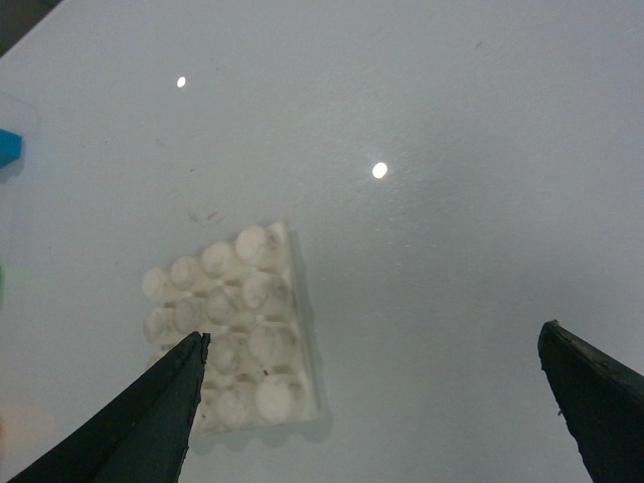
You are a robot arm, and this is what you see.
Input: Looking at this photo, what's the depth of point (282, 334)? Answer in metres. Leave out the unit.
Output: 0.239
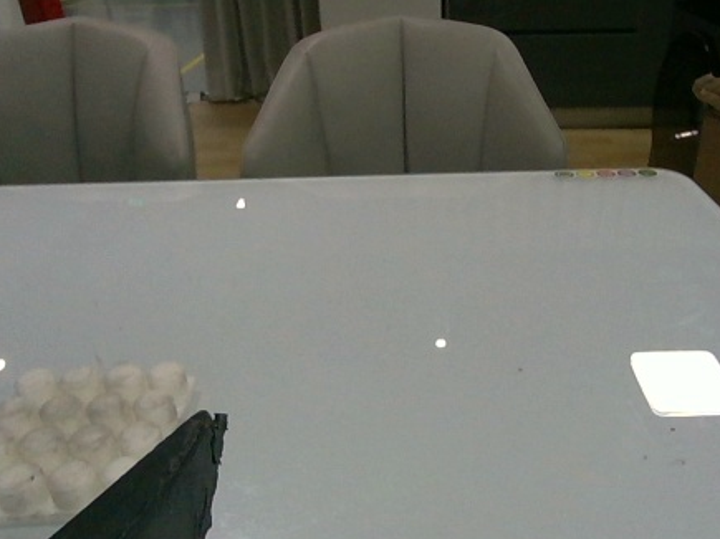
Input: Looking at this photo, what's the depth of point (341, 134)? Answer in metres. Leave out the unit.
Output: 0.972
